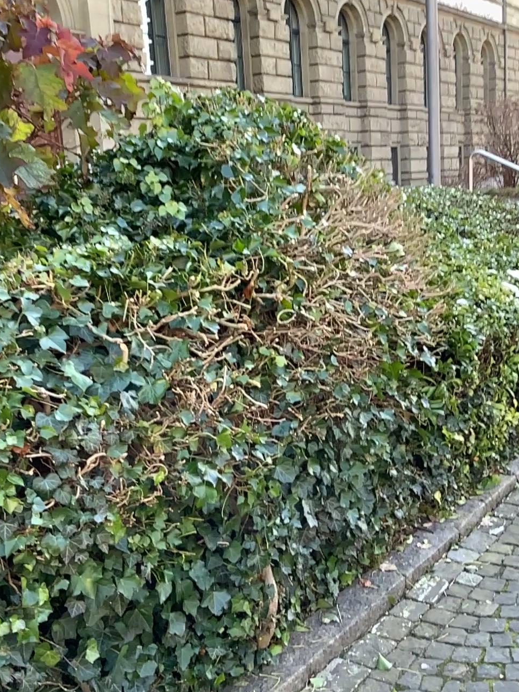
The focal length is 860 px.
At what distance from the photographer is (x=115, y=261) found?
2.52 meters

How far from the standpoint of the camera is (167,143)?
322cm

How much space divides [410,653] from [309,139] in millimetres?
2384

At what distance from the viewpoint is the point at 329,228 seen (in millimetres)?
3465

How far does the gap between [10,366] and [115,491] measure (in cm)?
44

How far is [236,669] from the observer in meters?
2.74

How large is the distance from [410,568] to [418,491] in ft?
1.31

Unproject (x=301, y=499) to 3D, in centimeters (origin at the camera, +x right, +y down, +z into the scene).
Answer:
(15, 55, 306)

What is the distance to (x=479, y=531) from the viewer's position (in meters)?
3.85

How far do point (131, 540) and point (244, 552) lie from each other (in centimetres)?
54

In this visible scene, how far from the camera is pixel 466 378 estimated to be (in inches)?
168

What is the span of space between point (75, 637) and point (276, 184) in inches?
72.4

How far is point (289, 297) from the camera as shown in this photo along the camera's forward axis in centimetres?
306

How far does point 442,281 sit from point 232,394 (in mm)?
1956

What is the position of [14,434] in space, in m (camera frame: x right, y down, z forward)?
(-0.57, 0.21, 2.03)

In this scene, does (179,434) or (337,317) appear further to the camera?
(337,317)

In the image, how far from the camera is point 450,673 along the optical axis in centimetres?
277

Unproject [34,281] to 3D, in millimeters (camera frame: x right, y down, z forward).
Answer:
(-606, -174, 2339)

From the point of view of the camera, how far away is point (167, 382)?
245cm
